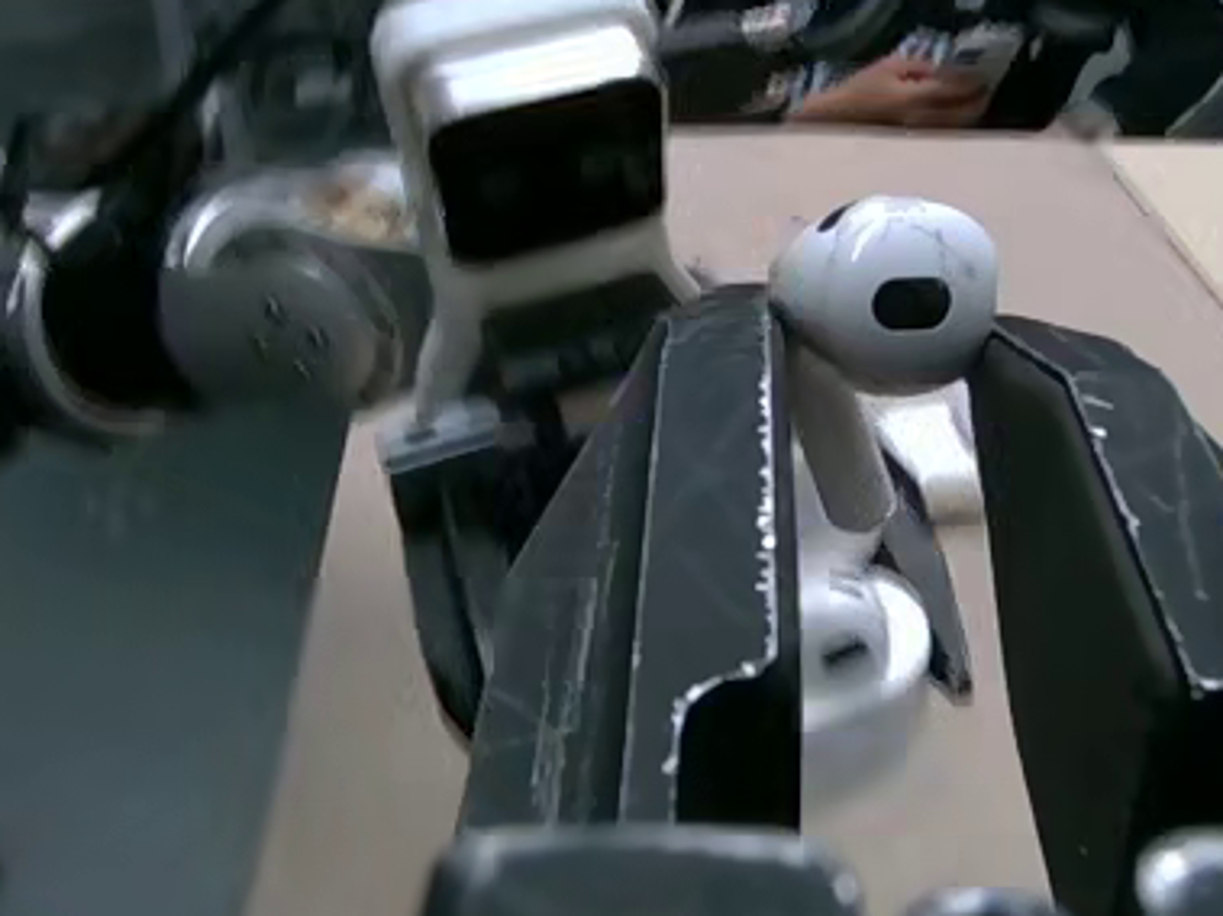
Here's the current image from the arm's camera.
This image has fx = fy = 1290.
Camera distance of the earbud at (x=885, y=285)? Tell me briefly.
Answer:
Close to 9 cm.
